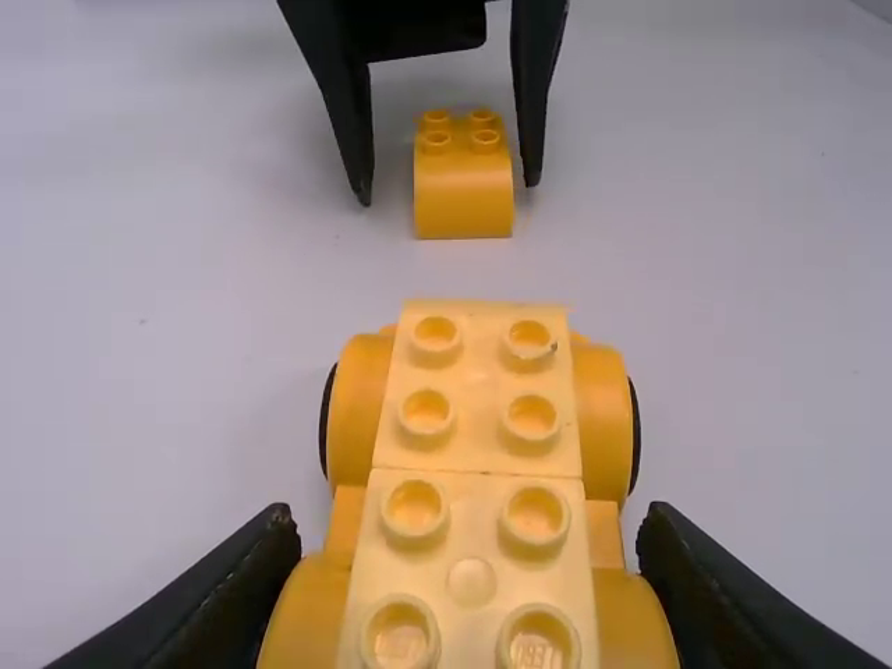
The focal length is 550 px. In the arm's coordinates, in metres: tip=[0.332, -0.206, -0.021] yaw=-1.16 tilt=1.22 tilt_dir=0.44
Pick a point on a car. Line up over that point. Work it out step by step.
Car: pixel (481, 404)
Going straight down, the gripper lands at: (460, 536)
Gap right in the picture ≈ 0.005 m
Gap up in the picture ≈ 0.012 m
Picture right, in the arm's axes = (cos(yaw), sin(yaw)) = (cos(-1.16), sin(-1.16)) = (0.399, -0.917)
Picture up, in the arm's axes = (-sin(yaw), cos(yaw)) = (0.917, 0.399)
Move = gap right × picture right + gap up × picture up = 0.005 × (0.399, -0.917) + 0.012 × (0.917, 0.399) = (0.013, 0.000) m
New position = tip + move = (0.332, -0.206) + (0.013, 0.000) = (0.345, -0.206) m
Length of the move = √(0.013² + 0.000²) = 0.013 m
Already lined up (within 0.02 m)? 0.013 < 0.02, so yes
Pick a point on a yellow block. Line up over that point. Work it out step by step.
Yellow block: pixel (463, 195)
Going straight down, the gripper lands at: (460, 536)
Gap right in the picture ≈ 0.001 m
Gap up in the picture ≈ 0.113 m
Picture right, in the arm's axes = (cos(yaw), sin(yaw)) = (cos(-1.16), sin(-1.16)) = (0.399, -0.917)
Picture up, in the arm's axes = (-sin(yaw), cos(yaw)) = (0.917, 0.399)
Move = gap right × picture right + gap up × picture up = 0.001 × (0.399, -0.917) + 0.113 × (0.917, 0.399) = (0.104, 0.044) m
New position = tip + move = (0.332, -0.206) + (0.104, 0.044) = (0.436, -0.162) m
Length of the move = √(0.104² + 0.044²) = 0.113 m
Already lined up (within 0.02 m)? 0.113 ≥ 0.02, so no
